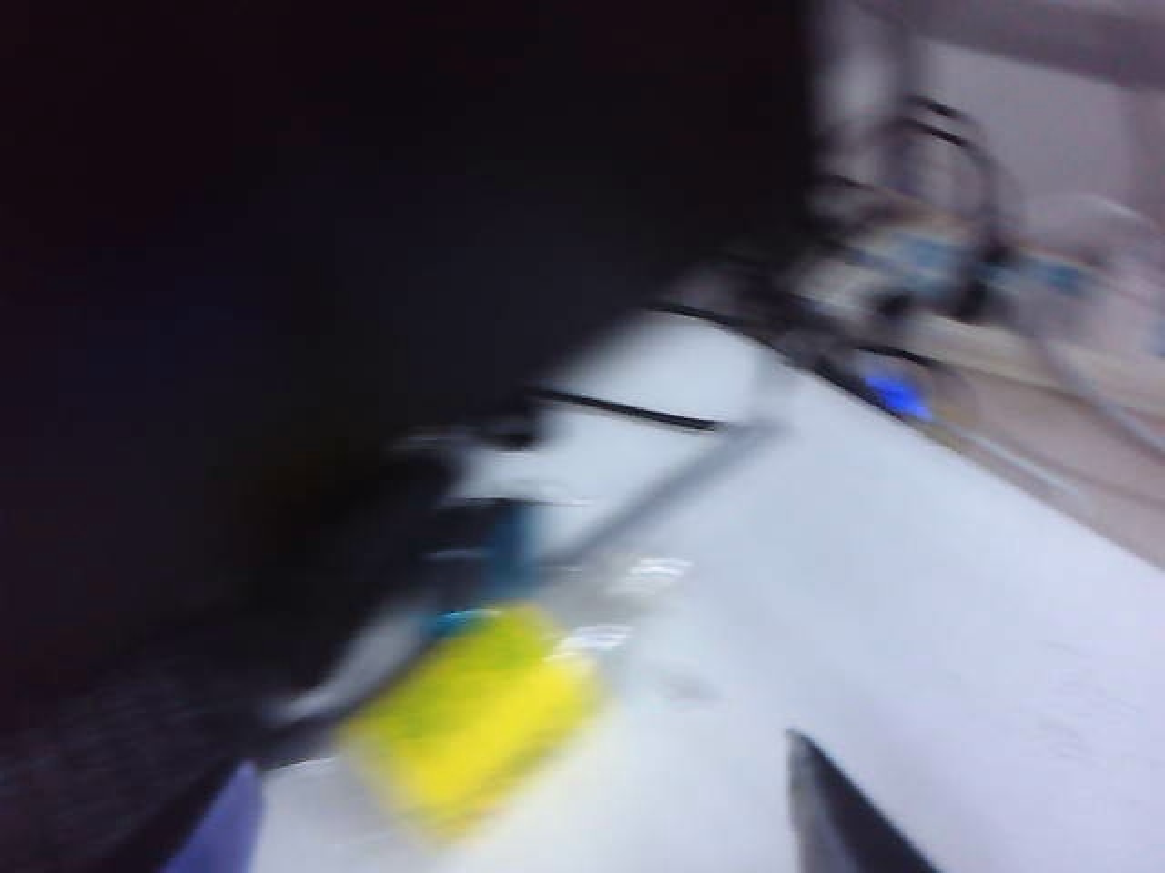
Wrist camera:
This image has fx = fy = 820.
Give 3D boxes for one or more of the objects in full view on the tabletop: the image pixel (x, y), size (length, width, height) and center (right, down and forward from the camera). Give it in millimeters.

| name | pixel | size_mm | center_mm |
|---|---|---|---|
| yellow sponge | [448, 742] | [90, 54, 59] | [-41, 123, 347] |

